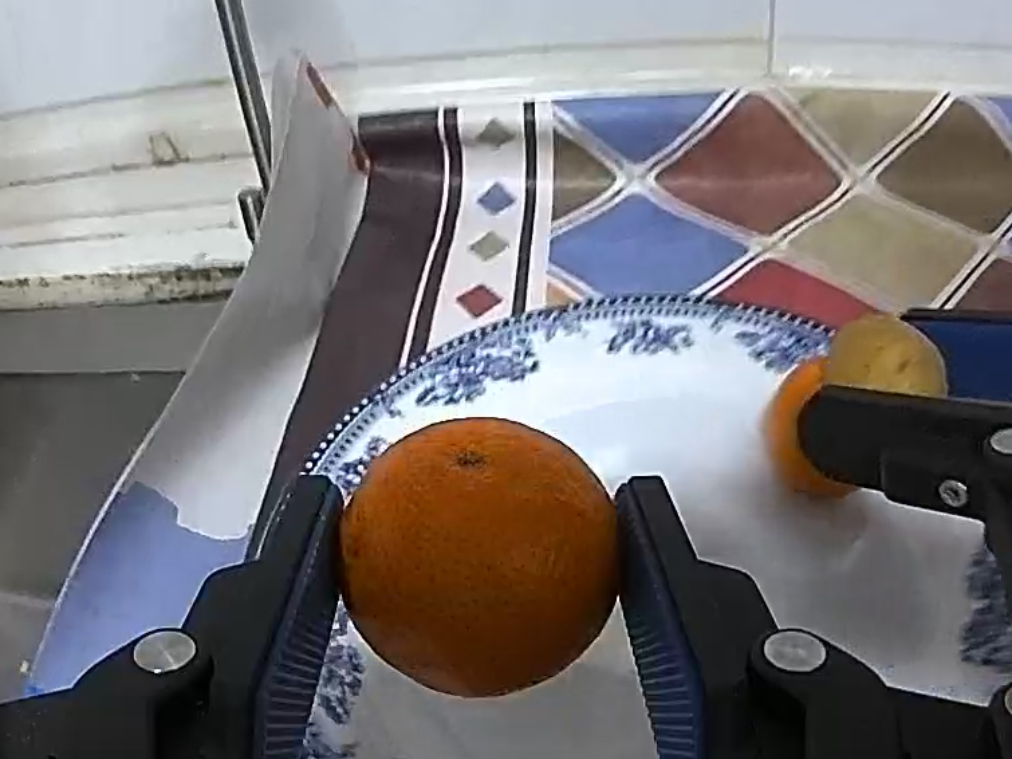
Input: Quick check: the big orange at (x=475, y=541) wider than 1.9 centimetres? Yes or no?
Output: Yes
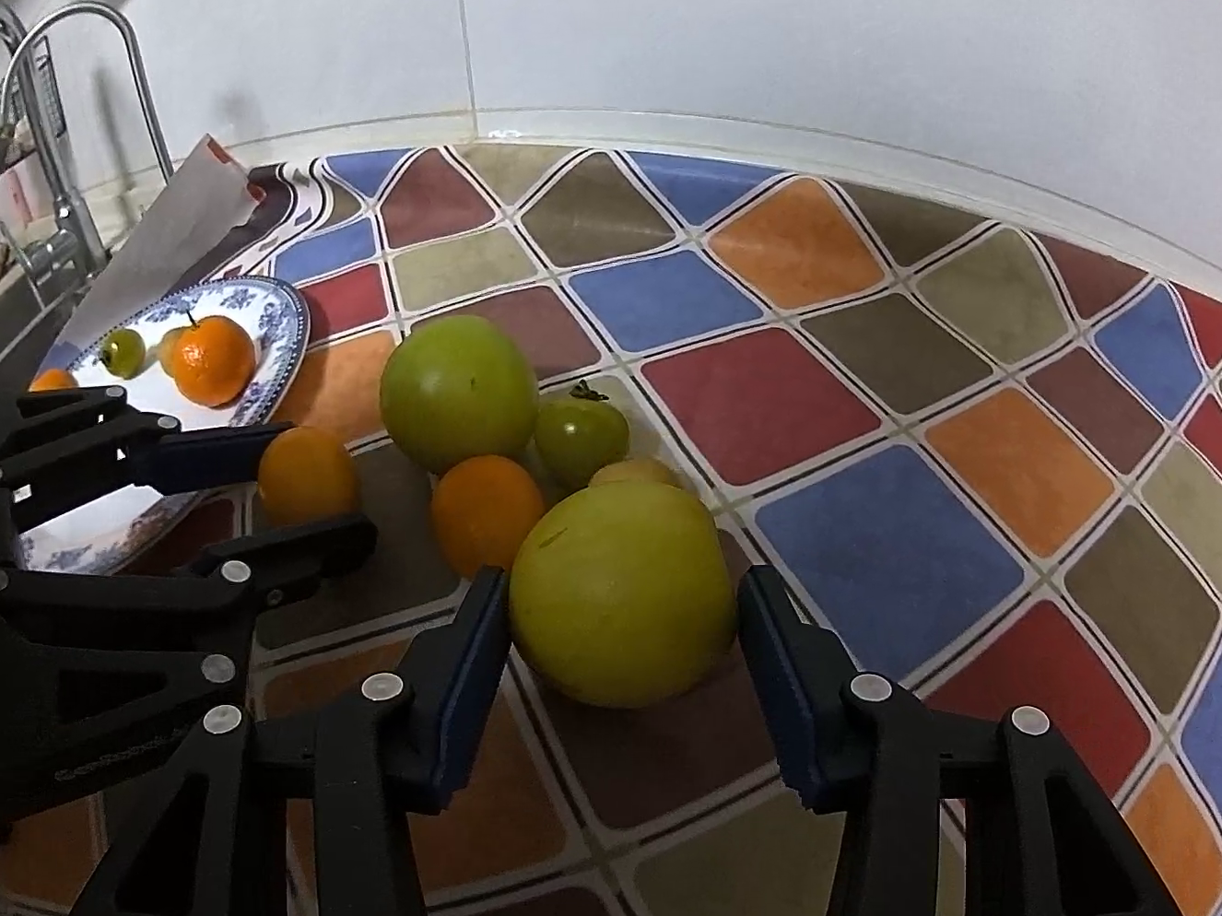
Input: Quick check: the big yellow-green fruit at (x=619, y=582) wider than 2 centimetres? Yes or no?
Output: Yes
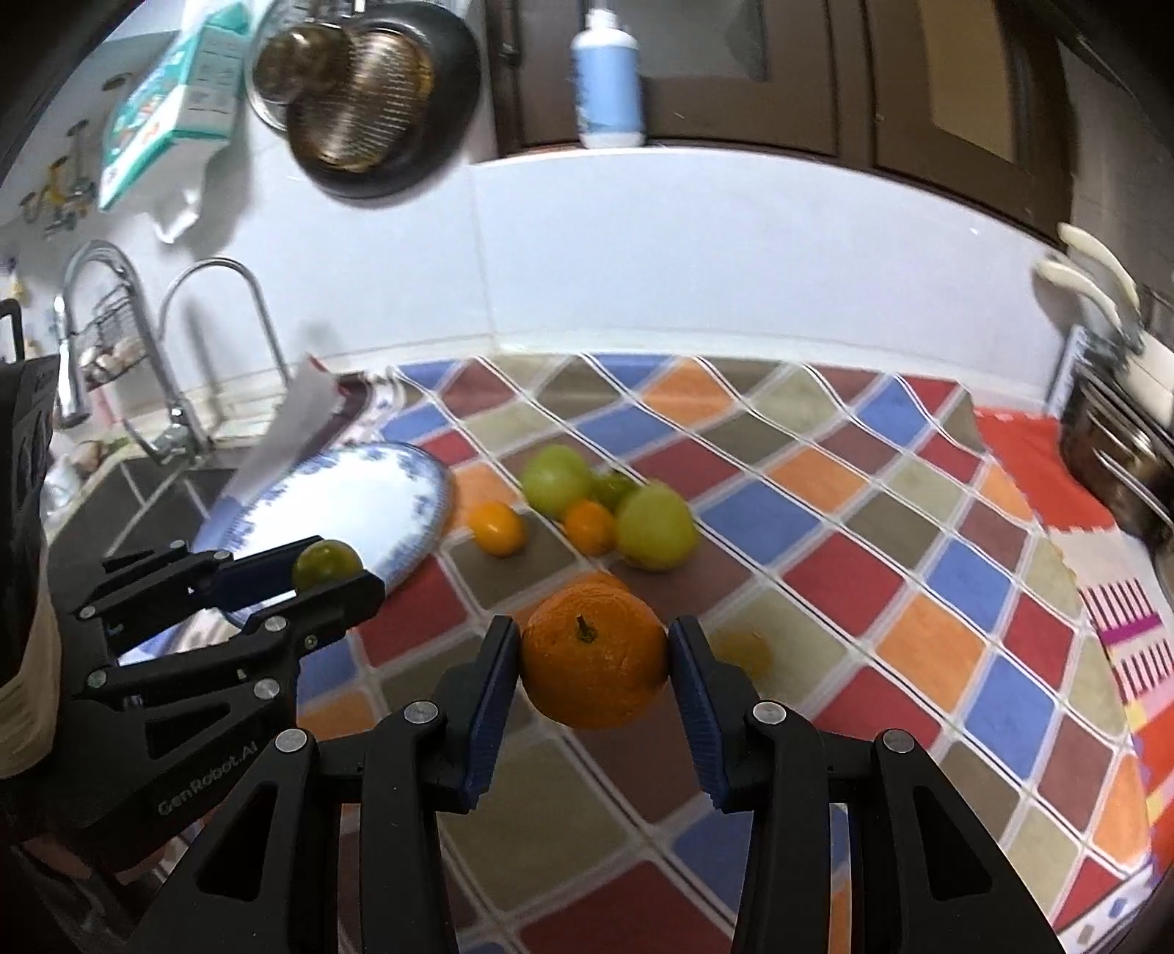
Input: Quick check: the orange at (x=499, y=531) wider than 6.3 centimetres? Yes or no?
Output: No
